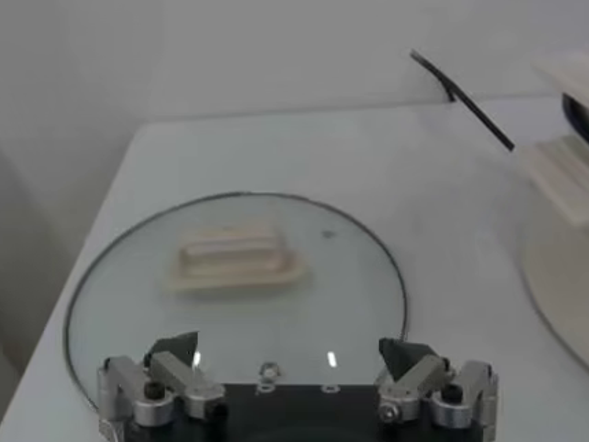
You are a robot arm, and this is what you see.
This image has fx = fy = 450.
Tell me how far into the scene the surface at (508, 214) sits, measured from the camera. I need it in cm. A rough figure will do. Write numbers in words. Forty-five centimetres.
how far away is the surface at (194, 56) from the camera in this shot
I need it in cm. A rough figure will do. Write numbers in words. Fifty-eight centimetres.
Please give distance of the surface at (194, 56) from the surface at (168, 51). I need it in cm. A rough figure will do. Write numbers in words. Three centimetres.
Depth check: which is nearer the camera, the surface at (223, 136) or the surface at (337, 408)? The surface at (337, 408).
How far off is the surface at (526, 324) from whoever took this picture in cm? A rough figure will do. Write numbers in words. Thirty-four centimetres.
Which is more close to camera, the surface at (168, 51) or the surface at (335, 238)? The surface at (335, 238).
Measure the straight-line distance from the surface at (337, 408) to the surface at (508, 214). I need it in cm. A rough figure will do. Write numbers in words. Thirty-six centimetres.
